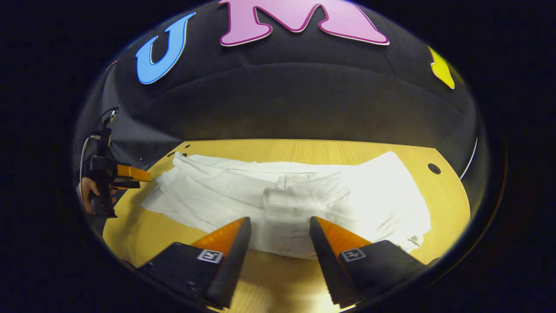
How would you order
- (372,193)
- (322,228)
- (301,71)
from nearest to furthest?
(322,228) < (372,193) < (301,71)

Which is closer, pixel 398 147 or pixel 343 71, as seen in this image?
pixel 343 71

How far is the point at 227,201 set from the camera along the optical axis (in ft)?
0.847

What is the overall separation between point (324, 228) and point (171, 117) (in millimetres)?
626

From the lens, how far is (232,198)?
0.866 ft

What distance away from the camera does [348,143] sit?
387 mm

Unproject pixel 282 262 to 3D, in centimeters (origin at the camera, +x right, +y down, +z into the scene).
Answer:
(0.6, 17.4, 15.5)

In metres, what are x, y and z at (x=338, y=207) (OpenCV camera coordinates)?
(0.093, 0.084, 0.193)

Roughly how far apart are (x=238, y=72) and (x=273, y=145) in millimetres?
262

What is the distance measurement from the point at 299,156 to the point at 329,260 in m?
0.317

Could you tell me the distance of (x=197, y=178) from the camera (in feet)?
1.060

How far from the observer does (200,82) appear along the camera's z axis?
0.290 meters

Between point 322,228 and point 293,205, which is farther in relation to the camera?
point 293,205

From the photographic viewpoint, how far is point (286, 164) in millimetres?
333

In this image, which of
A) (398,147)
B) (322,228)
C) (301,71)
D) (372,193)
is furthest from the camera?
(398,147)

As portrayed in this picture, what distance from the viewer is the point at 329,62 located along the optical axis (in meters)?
0.209

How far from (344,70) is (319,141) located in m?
0.250

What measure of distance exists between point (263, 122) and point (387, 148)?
1.336 feet

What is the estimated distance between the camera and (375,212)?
0.171 m

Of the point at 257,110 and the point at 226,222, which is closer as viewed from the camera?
the point at 226,222

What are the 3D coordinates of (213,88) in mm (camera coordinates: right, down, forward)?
(-181, -226, 306)

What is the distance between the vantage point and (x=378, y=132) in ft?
1.100

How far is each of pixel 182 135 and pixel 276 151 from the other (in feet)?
1.494
